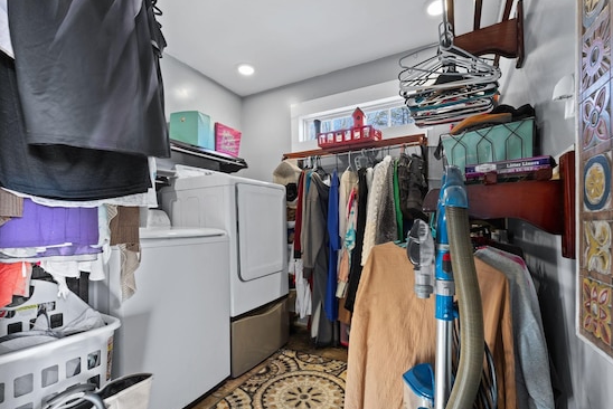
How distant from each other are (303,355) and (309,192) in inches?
50.7

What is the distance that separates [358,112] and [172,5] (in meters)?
1.51

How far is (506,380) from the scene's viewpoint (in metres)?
0.61

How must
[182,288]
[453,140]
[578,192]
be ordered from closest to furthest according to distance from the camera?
[578,192], [453,140], [182,288]

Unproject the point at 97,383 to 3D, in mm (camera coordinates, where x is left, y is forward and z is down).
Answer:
(819, 1005, 707)

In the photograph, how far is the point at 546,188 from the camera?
56 centimetres

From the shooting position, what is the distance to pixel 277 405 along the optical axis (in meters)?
1.46

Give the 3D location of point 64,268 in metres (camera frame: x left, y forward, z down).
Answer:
(0.83, 0.90, 0.22)

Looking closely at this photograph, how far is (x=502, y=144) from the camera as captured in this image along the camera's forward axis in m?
1.01

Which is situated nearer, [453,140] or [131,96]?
[131,96]

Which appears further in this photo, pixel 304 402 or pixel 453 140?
pixel 304 402

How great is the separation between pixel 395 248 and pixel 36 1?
1130mm

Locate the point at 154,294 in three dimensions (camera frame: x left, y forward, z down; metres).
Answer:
(0.77, 1.32, 0.46)

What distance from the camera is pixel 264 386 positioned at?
1649 millimetres

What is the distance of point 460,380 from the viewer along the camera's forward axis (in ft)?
1.48

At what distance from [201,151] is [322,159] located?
1.08m

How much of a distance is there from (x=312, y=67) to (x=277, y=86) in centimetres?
50

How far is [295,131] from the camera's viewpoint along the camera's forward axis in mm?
2825

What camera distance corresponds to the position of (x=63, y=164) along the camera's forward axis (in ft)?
2.43

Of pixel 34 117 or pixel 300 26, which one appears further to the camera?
pixel 300 26

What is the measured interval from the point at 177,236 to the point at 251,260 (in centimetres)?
64

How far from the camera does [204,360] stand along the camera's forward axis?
60.1 inches

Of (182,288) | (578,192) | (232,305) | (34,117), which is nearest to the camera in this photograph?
(578,192)
